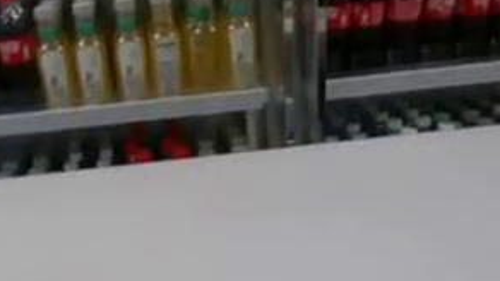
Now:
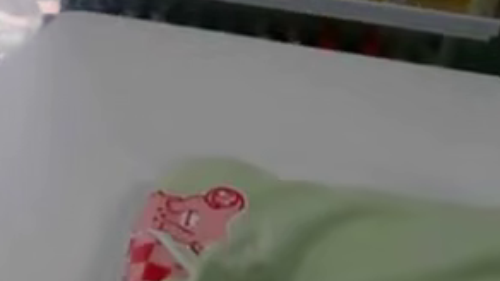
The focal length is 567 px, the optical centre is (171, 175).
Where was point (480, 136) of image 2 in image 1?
[152, 222]
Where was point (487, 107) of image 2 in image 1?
[171, 190]
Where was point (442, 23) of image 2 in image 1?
[217, 103]
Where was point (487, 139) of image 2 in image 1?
[158, 223]
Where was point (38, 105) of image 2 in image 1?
out of view
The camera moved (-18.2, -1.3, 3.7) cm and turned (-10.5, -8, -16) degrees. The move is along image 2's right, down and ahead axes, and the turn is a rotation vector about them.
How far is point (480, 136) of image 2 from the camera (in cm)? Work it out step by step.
Same point in image 1: (152, 222)
Lens distortion: small
With the camera's turn undone = (152, 222) rotated by (10.5, 8, 16) degrees = (233, 123)
Parallax in x = 233 - 480 = -247 px
Pixels from centre = 233 - 171 = 62 px
Depth = (focal length * move right - pixels from centre * move ahead) / parallax = (567 * (-18.2) - 62 * 3.7) / (-247) = (-10319.4 - 229.4) / (-247) = -10548.8 / (-247) = 42.7 cm
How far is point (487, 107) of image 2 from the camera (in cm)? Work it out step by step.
Same point in image 1: (171, 190)
Lens distortion: small
With the camera's turn undone = (171, 190) rotated by (10.5, 8, 16) degrees = (261, 97)
Parallax in x = 261 - 487 = -226 px
Pixels from centre = 261 - 171 = 90 px
Depth = (focal length * move right - pixels from centre * move ahead) / parallax = (567 * (-18.2) - 90 * 3.7) / (-226) = (-10319.4 - 333) / (-226) = -10652.4 / (-226) = 47.1 cm
